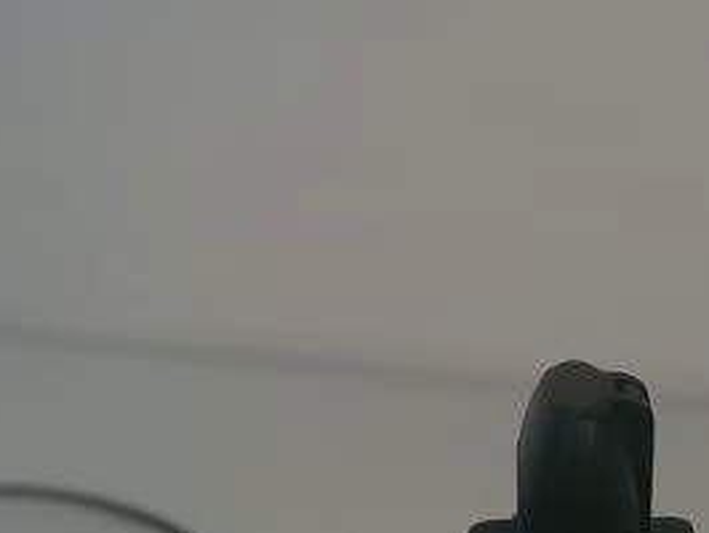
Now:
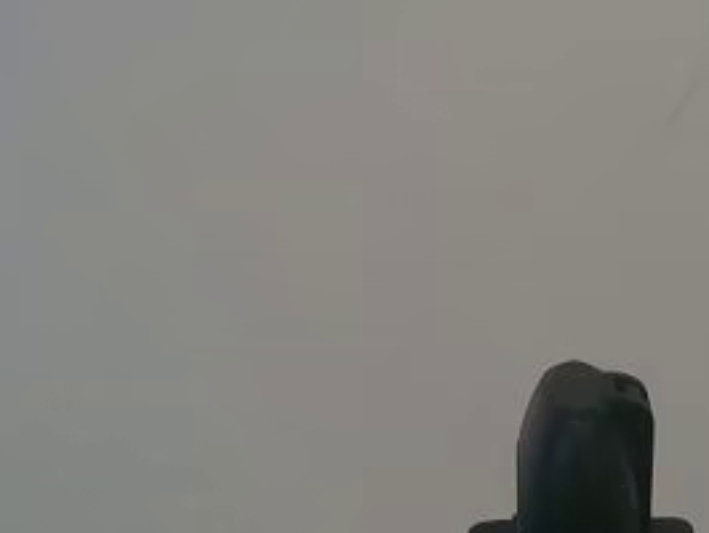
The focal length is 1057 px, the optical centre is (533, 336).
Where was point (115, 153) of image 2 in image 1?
out of view
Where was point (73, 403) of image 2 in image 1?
out of view
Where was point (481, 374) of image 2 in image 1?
out of view
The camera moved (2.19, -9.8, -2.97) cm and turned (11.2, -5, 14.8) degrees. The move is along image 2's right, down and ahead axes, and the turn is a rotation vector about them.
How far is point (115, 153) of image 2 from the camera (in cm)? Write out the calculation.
Match in image 1: out of view, so can't triangulate
Depth by eye ≈ 55.0 cm
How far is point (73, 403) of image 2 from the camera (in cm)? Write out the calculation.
Match in image 1: out of view, so can't triangulate
Depth by eye ≈ 59.7 cm
